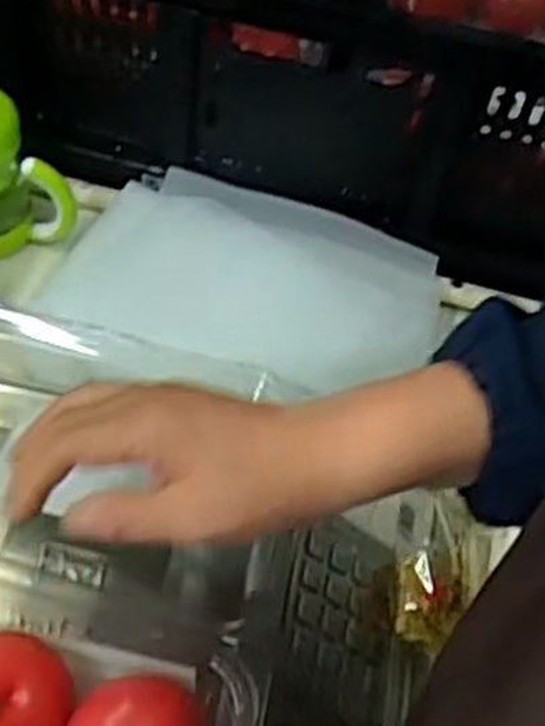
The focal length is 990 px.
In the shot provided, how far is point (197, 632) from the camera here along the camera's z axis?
47.0 centimetres

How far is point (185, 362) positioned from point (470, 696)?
299 mm

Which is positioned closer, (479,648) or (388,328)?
(479,648)

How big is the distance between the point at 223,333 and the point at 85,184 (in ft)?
0.586

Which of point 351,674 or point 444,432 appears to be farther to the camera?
point 351,674

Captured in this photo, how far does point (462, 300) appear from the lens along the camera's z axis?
83.3cm

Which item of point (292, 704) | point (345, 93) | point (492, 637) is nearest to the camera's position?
point (492, 637)

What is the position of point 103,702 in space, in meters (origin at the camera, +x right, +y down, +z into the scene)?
(-0.076, 0.152, 0.435)

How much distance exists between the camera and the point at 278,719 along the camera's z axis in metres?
0.537

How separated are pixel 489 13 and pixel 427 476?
0.608 meters

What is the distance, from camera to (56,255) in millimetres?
804

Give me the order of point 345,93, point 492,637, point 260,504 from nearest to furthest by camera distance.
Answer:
point 492,637, point 260,504, point 345,93

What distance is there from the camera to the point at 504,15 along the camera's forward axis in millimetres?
911

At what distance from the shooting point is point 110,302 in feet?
2.628

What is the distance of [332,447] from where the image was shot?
41.8 cm

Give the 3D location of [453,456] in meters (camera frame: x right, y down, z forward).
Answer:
(0.077, 0.041, 0.430)

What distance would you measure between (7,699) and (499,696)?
221 mm

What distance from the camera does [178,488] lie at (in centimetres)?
40.1

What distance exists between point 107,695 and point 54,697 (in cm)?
2.5

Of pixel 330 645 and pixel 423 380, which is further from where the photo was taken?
pixel 330 645

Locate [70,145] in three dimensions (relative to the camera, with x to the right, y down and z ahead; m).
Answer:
(-0.172, -0.183, 0.841)

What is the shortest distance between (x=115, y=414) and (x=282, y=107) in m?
0.441

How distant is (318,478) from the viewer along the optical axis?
415mm
